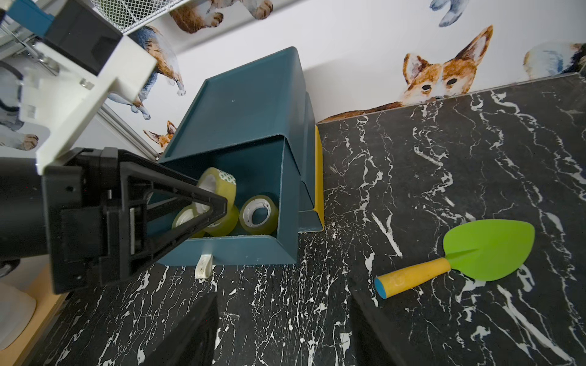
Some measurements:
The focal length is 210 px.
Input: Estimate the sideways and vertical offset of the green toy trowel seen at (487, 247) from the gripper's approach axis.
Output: 27.5 cm right, then 10.7 cm down
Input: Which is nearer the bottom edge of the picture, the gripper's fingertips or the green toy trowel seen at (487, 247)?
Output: the gripper's fingertips
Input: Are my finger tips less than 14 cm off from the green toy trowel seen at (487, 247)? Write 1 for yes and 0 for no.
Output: 0
